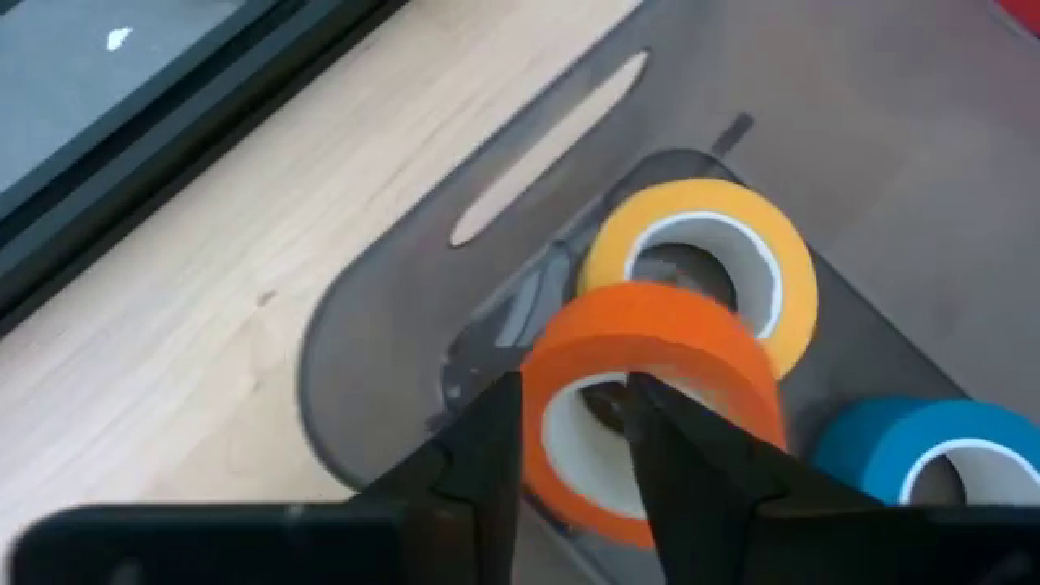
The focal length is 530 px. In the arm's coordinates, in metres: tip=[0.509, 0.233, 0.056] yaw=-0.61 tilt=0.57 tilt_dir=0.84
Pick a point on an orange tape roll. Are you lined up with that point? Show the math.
Orange tape roll: pixel (654, 329)
Going straight down, the gripper lands at: (573, 389)
Error right in the image ≈ 0.015 m
Error up in the image ≈ 0.012 m
Image right, in the arm's axes = (cos(yaw), sin(yaw)) = (cos(-0.61), sin(-0.61)) = (0.820, -0.573)
Image up, in the arm's axes = (-sin(yaw), cos(yaw)) = (0.573, 0.820)
Move = error right × image right + error up × image up = 0.015 × (0.820, -0.573) + 0.012 × (0.573, 0.820) = (0.019, 0.001) m
Goal = tip + move = (0.509, 0.233) + (0.019, 0.001) = (0.528, 0.234) m
Distance to move = √(0.019² + 0.001²) = 0.019 m
Lined up (within 0.02 m)? 0.019 < 0.02, so yes
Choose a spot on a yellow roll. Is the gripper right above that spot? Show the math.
Yellow roll: pixel (715, 244)
Going straight down, the gripper lands at: (573, 389)
Error right in the image ≈ 0.046 m
Error up in the image ≈ 0.041 m
Image right, in the arm's axes = (cos(yaw), sin(yaw)) = (cos(-0.61), sin(-0.61)) = (0.820, -0.573)
Image up, in the arm's axes = (-sin(yaw), cos(yaw)) = (0.573, 0.820)
Move = error right × image right + error up × image up = 0.046 × (0.820, -0.573) + 0.041 × (0.573, 0.820) = (0.061, 0.007) m
Goal = tip + move = (0.509, 0.233) + (0.061, 0.007) = (0.570, 0.240) m
Distance to move = √(0.061² + 0.007²) = 0.061 m
Lined up (within 0.02 m)? 0.061 ≥ 0.02, so no
